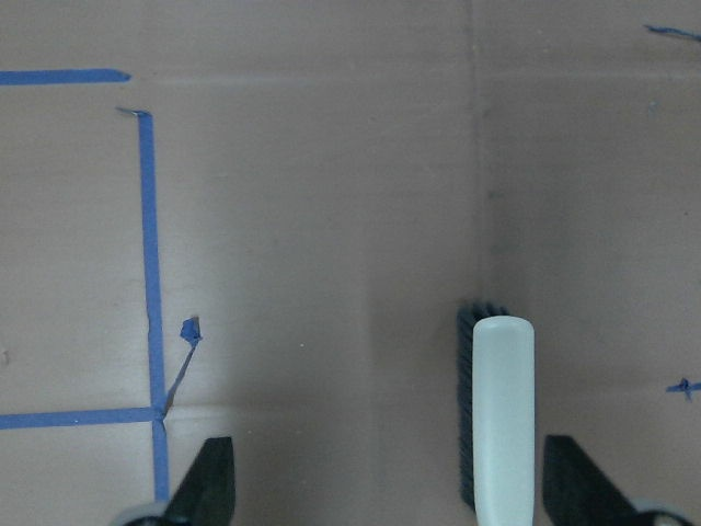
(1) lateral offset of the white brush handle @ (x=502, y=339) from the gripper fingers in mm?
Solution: right: 80
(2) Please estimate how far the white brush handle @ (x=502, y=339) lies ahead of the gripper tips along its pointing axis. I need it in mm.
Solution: 160
